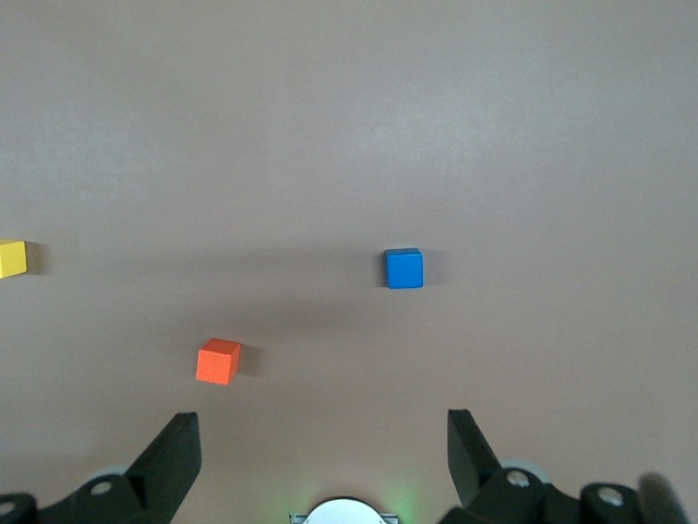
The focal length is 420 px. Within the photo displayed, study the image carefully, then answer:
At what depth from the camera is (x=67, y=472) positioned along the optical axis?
0.73 meters

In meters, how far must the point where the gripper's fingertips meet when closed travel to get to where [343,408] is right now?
0.55

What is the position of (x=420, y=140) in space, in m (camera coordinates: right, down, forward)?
(0.098, -0.176, 0.602)

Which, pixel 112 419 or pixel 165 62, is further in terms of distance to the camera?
pixel 112 419

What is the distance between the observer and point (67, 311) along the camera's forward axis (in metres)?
0.68

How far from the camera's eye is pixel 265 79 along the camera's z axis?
1.951 feet

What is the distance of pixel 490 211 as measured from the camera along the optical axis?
616mm

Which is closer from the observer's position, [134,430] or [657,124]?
[657,124]

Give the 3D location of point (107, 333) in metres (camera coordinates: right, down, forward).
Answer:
(-0.397, 0.113, 0.681)

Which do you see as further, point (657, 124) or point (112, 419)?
point (112, 419)

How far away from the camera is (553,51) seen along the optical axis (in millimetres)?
570

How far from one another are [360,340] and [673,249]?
48.3cm

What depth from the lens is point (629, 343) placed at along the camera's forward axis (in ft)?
2.12

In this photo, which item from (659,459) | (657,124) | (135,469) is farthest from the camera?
(659,459)

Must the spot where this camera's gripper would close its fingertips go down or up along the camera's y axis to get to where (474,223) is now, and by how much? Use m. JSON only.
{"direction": "up", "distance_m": 0.119}

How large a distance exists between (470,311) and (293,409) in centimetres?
32.6

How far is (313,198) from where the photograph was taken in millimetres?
625

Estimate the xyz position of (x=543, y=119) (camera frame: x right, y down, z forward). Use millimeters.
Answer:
(270, -202, 588)

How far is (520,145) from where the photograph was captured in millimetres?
597

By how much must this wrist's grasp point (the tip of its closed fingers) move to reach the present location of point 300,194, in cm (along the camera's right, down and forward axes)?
(-6.5, -16.1, 46.1)

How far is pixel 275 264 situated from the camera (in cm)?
64.7

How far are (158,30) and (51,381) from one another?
587 millimetres

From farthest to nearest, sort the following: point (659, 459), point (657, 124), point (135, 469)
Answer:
point (659, 459) → point (657, 124) → point (135, 469)

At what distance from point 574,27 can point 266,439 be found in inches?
30.25

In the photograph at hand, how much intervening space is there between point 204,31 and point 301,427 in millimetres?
619

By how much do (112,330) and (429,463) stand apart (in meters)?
0.56

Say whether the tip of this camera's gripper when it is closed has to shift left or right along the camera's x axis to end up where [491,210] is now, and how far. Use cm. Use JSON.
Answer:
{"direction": "right", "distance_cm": 21.5}
